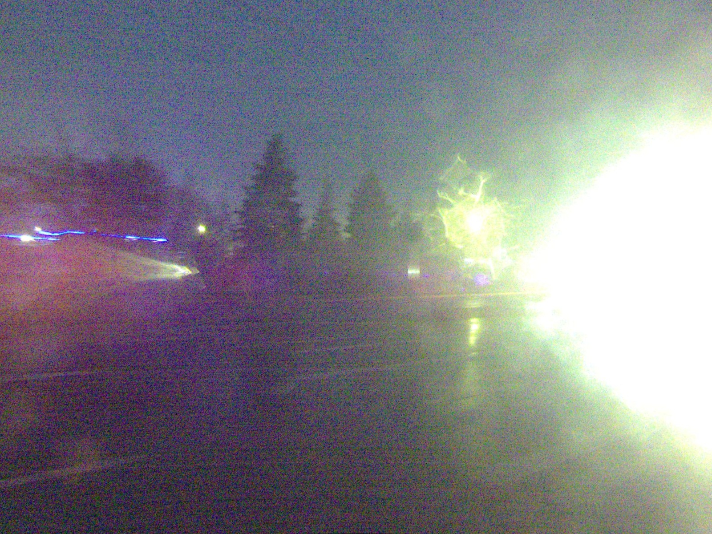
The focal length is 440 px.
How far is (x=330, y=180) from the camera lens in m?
38.5

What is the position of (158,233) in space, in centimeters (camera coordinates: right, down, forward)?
(-1024, -167, 2276)

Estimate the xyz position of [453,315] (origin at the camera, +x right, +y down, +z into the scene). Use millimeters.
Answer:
(3199, 1539, 14384)

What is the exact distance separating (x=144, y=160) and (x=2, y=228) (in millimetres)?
7363

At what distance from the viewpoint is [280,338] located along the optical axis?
905cm

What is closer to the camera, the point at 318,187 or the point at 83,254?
the point at 83,254

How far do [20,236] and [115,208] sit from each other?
3.95 meters

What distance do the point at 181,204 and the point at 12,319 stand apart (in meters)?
8.62

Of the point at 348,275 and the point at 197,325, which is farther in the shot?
the point at 348,275

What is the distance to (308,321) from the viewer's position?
41.5 feet

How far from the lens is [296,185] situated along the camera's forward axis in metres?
35.2

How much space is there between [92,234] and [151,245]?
267cm

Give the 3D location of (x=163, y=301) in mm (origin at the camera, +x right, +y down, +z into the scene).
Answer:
(-7634, 1313, 17386)

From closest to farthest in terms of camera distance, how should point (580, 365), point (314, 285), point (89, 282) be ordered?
point (580, 365) → point (89, 282) → point (314, 285)

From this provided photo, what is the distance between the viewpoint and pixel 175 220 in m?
22.4

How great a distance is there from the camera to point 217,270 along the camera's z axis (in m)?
23.7

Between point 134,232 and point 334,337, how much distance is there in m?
16.8

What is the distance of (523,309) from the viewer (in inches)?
654

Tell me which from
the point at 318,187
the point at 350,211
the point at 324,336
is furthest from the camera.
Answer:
the point at 350,211

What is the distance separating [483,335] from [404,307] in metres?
4.86

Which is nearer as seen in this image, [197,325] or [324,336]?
[324,336]

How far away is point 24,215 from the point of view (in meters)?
18.9

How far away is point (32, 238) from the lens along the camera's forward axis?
19.6 metres
